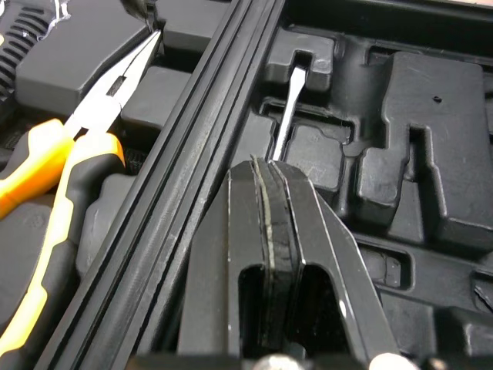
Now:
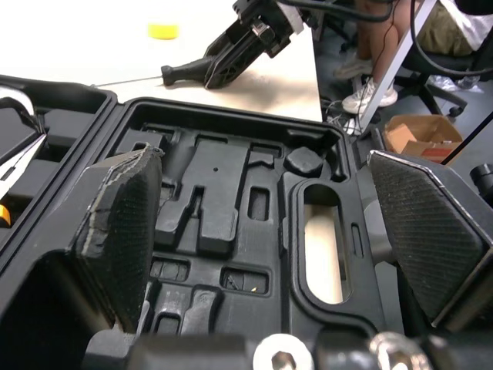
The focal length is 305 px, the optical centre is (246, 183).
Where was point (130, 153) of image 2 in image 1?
moved
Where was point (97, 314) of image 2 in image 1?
on the gripper
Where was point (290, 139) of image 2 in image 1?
out of view
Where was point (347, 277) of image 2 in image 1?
out of view
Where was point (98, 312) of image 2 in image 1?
on the gripper
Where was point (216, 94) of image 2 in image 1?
out of view
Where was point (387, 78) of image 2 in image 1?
out of view
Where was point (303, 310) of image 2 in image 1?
out of view
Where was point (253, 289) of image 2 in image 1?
out of view
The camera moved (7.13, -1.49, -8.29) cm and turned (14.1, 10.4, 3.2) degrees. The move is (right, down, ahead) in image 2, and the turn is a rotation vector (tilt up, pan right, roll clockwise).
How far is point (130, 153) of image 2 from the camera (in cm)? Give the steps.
Match in image 1: it moved, so can't triangulate
Estimated depth ≈ 8.9 cm
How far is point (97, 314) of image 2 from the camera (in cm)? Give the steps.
Match in image 1: it moves with the camera, so can't triangulate
Estimated depth ≈ 6.3 cm
